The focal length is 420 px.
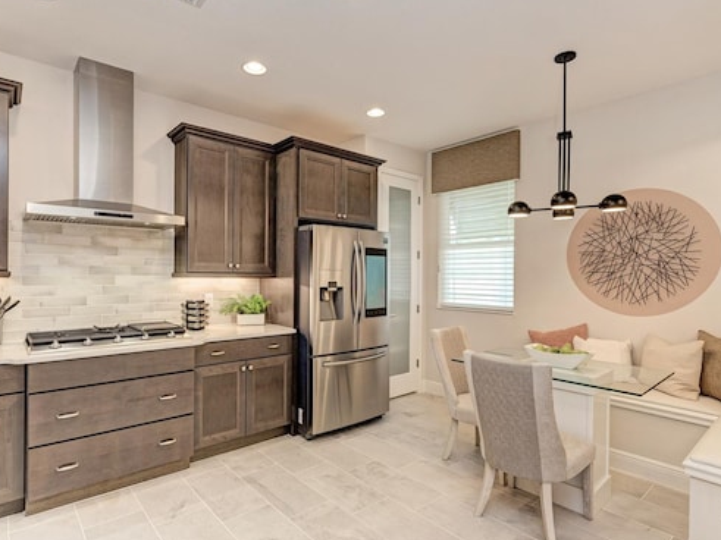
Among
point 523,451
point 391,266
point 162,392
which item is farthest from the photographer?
point 391,266

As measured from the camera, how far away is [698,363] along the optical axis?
3.16 meters

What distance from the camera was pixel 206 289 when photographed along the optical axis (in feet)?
12.2

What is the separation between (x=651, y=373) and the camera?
276cm

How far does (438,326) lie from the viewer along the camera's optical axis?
198 inches

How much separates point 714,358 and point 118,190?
14.6 feet

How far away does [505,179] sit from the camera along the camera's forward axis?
14.5ft

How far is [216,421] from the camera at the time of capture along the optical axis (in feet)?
10.2

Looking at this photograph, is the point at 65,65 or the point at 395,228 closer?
the point at 65,65

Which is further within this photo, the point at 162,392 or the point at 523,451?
the point at 162,392

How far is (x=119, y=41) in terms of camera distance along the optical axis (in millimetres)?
2628

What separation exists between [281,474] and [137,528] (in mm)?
966

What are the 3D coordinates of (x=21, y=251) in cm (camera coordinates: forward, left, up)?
(274, 237, 13)

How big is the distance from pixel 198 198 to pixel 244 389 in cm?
160

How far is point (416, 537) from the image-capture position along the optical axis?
2.27m

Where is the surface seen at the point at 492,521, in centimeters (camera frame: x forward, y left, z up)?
(245, -75, -145)

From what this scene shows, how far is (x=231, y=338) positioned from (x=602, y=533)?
8.60 ft

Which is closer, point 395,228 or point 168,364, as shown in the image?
point 168,364

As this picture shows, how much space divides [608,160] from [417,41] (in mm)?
2114

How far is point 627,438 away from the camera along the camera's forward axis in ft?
10.6

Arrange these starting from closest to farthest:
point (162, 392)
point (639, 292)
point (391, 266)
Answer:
point (162, 392) < point (639, 292) < point (391, 266)

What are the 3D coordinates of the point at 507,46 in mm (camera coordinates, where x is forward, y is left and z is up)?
(2830, -951, 1469)

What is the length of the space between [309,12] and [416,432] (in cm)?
338
